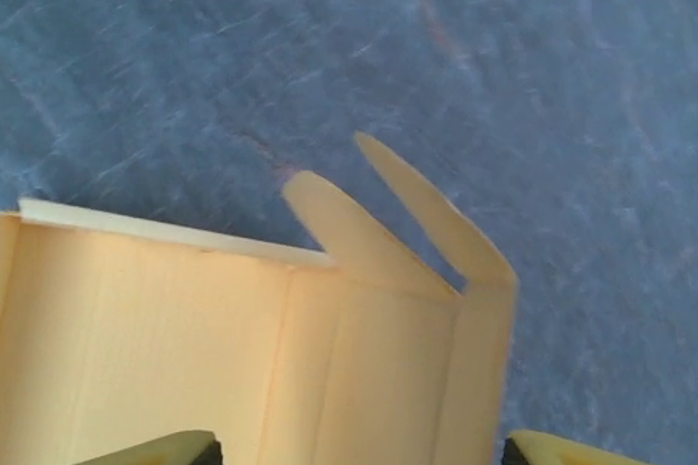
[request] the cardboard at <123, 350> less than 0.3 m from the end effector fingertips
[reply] yep
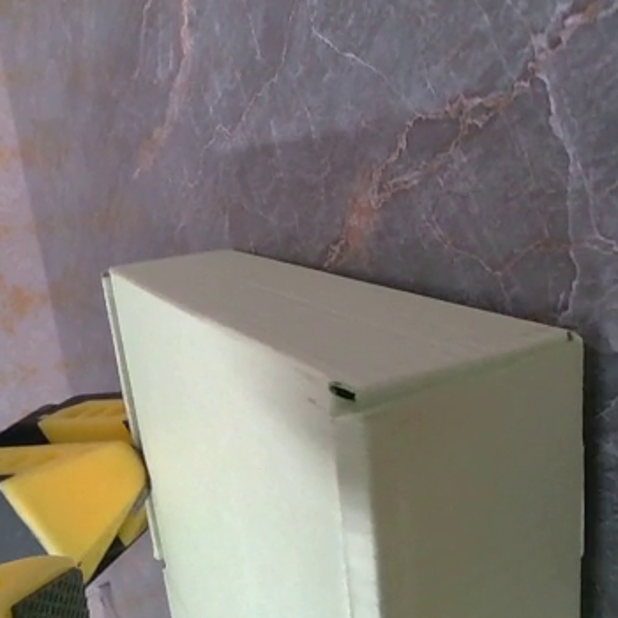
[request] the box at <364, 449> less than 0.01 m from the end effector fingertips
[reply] nope
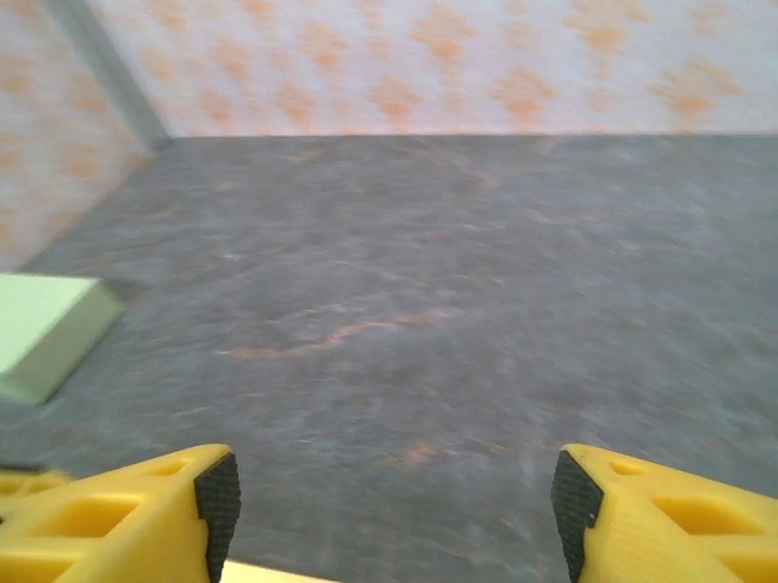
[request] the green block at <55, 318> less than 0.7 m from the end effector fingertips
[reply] yep
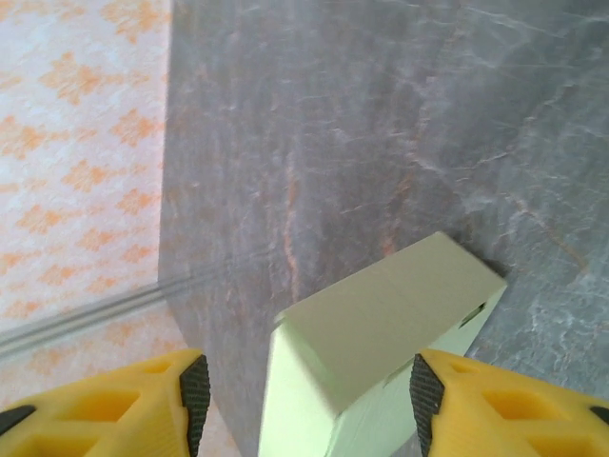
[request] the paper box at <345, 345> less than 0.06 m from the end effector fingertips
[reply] yep
